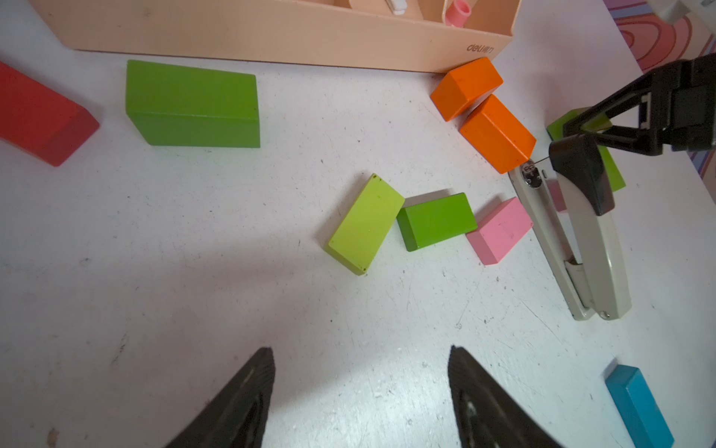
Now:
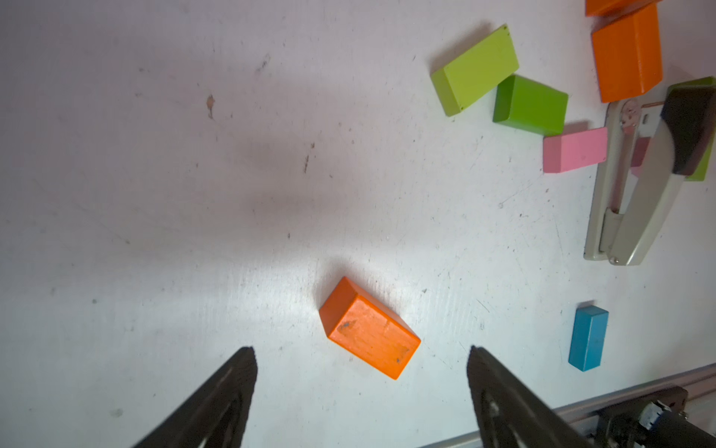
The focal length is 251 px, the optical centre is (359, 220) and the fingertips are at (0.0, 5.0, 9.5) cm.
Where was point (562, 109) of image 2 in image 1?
[466, 207]
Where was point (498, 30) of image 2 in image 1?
[370, 180]
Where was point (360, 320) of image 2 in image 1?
out of view
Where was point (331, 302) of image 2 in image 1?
out of view
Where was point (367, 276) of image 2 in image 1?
out of view
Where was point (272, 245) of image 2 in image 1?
out of view
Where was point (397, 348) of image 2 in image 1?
out of view
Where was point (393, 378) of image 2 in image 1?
out of view
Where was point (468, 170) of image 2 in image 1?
[406, 313]
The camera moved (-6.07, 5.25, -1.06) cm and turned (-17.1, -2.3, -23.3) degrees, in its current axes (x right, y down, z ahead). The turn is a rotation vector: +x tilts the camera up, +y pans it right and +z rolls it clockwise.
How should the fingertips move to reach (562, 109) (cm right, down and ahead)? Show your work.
Match in image 1: (466, 207)
Lens distortion: small, but non-square pixels can throw off triangulation
Estimated depth ~ 19.7 cm
Right of the camera ~ 16.0 cm
Down from the camera ~ -8.1 cm
Offset = (right, down, depth) - fingertips = (16.0, -8.1, 19.7) - (0.0, 5.0, 9.5) = (16.0, -13.1, 10.2) cm
If I closed now, would that point be between the fingertips? no
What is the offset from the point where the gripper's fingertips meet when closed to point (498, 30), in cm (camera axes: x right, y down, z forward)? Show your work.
Match in image 1: (370, 180)
Lens distortion: small
Without the rotation = (370, 180) rotated by (17.1, 2.3, 23.3) degrees = (414, 110)
Disparity in x = 414 - 498 = -84 px
Pixels from centre = 414 - 359 = 55 px
Depth = (focal length * move right - pixels from centre * move ahead) / disparity = (251 * (-6.07) - 55 * (-1.06)) / (-84) = (-1523.57 - (-58.3)) / (-84) = -1465.27 / (-84) = 17.4 cm
Right of the camera ~ 9.6 cm
Down from the camera ~ -12.3 cm
Offset = (right, down, depth) - fingertips = (9.6, -12.3, 17.4) - (0.0, 5.0, 9.5) = (9.6, -17.3, 7.9) cm
If I closed now, would that point be between the fingertips? no
